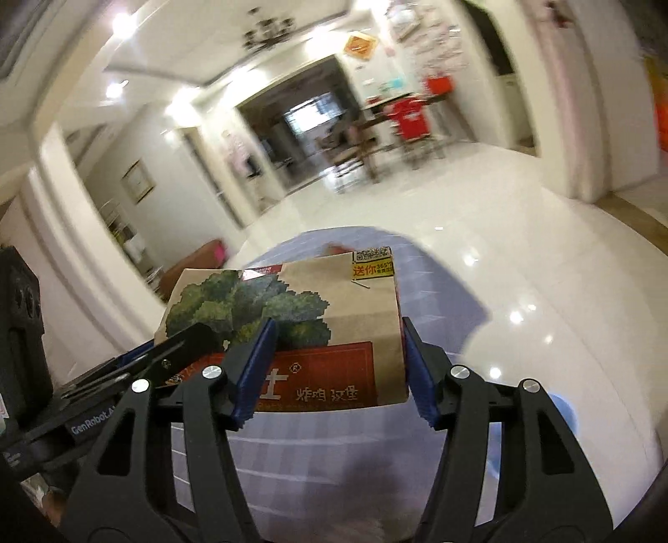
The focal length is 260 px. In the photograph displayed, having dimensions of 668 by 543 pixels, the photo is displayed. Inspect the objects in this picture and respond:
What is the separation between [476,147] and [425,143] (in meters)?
0.835

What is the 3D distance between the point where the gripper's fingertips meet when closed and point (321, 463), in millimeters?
129

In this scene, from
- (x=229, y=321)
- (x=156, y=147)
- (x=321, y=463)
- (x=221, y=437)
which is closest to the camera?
(x=221, y=437)

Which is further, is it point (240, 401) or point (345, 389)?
point (345, 389)

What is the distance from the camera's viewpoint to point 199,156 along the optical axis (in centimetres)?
353.0

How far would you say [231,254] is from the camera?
323.4cm

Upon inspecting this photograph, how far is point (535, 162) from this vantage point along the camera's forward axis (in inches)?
63.59

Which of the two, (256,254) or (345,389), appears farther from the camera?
(256,254)

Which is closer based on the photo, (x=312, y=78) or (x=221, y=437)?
(x=221, y=437)

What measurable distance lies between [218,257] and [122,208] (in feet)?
5.761

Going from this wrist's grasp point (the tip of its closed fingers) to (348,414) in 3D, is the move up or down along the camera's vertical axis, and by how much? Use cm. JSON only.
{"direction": "down", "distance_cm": 9.4}

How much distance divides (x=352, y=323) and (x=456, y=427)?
0.062 m

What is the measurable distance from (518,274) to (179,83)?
405.6 cm

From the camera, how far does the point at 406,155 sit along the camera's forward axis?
3.120m

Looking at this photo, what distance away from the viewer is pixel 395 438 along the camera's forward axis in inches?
6.54

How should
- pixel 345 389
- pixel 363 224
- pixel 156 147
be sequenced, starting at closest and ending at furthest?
pixel 345 389 < pixel 363 224 < pixel 156 147

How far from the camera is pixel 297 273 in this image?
5.09 inches

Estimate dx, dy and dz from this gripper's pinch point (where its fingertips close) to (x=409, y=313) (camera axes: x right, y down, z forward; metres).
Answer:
(0.075, 0.020, 0.120)

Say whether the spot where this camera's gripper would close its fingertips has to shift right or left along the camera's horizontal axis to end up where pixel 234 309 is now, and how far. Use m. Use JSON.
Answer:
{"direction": "left", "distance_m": 0.053}

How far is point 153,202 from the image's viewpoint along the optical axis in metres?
2.757

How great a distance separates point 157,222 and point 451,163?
371.1cm

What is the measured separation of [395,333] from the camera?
0.100 metres

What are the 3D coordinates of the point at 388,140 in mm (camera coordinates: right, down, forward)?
(886, -1957, 3917)

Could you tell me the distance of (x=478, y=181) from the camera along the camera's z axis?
182.3 centimetres

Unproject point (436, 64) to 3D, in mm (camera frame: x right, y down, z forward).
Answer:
(1238, -2358, 2295)

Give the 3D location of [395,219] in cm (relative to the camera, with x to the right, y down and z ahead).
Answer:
(46.9, -29.8, 195.6)

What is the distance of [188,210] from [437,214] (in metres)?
2.889
